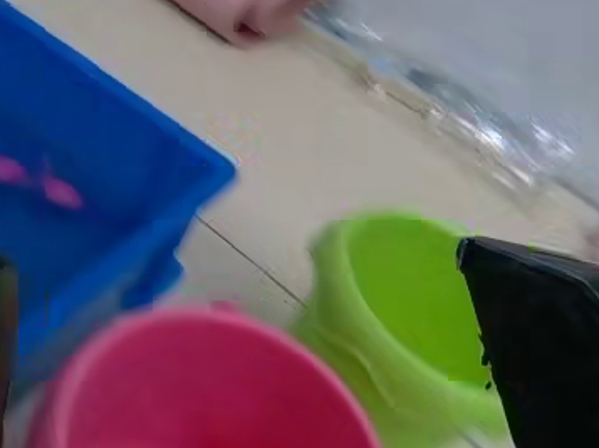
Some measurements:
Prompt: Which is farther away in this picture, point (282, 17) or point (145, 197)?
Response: point (282, 17)

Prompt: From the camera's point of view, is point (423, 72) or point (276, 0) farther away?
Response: point (423, 72)

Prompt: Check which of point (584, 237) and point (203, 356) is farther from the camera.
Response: point (584, 237)

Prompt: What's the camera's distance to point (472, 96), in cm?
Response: about 66.4 centimeters

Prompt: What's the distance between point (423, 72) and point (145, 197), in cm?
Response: about 41.1 centimeters

